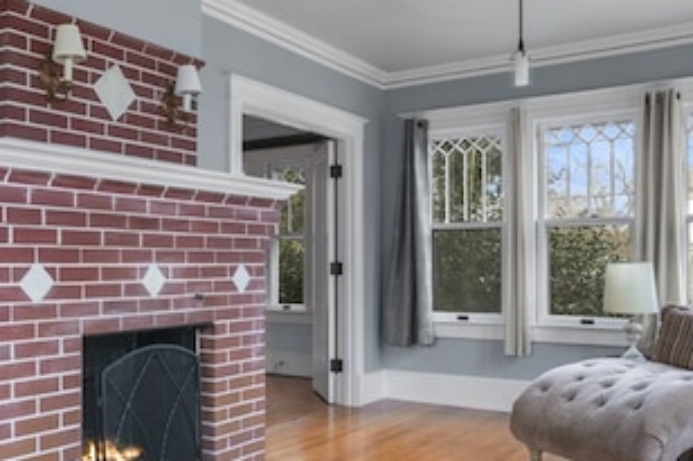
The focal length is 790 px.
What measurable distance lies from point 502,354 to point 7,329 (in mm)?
4096

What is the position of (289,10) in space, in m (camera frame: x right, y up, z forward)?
(-0.35, 1.29, 4.72)

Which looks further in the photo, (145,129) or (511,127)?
(511,127)

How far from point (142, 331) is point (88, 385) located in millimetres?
318

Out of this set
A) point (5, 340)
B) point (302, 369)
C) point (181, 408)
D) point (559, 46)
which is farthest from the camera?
point (302, 369)

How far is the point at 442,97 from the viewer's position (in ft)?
20.2

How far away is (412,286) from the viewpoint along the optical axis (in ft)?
19.6

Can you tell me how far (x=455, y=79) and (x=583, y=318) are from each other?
6.38 feet

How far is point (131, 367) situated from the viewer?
3.08 metres

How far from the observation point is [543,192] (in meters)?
5.89

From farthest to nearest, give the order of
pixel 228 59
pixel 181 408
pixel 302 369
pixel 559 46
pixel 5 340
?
1. pixel 302 369
2. pixel 559 46
3. pixel 228 59
4. pixel 181 408
5. pixel 5 340

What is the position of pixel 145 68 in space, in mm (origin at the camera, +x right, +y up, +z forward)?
(-872, 700, 3358)

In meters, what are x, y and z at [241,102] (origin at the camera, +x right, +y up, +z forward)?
(-0.62, 0.75, 4.65)

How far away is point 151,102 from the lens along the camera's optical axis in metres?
3.38

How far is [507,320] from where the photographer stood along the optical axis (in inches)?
226

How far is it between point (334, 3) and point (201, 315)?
7.09ft

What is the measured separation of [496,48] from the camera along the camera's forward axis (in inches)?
225

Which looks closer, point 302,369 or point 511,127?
point 511,127

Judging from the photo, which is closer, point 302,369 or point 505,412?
point 505,412

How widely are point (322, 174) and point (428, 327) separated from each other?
4.60 feet

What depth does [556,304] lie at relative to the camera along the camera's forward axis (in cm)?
581

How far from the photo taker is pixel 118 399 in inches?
119

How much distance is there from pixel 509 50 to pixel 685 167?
137cm
